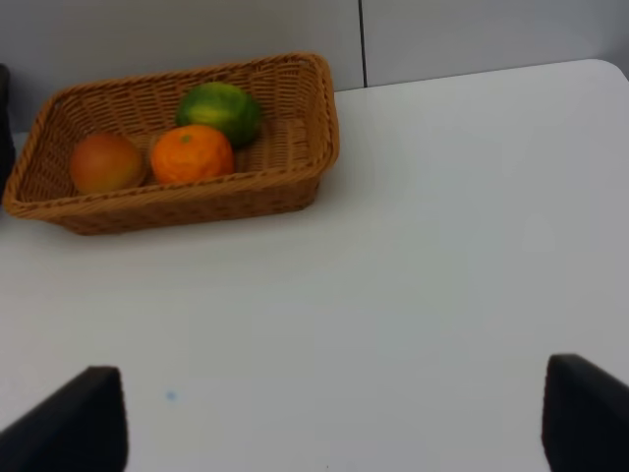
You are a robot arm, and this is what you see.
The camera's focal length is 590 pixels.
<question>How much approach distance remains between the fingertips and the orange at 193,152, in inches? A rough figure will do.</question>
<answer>The remaining forward travel before the fingers are even with the orange at 193,152 is 16in.</answer>
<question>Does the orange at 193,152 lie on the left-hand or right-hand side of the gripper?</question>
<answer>To center on the orange at 193,152, the arm must translate left.</answer>
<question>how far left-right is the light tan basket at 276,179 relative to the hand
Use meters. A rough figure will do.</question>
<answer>Measured sideways from the fingers, the position of the light tan basket at 276,179 is 0.03m left.</answer>
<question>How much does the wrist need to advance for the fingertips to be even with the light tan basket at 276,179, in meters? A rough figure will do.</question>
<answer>Along where the gripper points, the separation between its tips and the light tan basket at 276,179 is 0.36m.</answer>
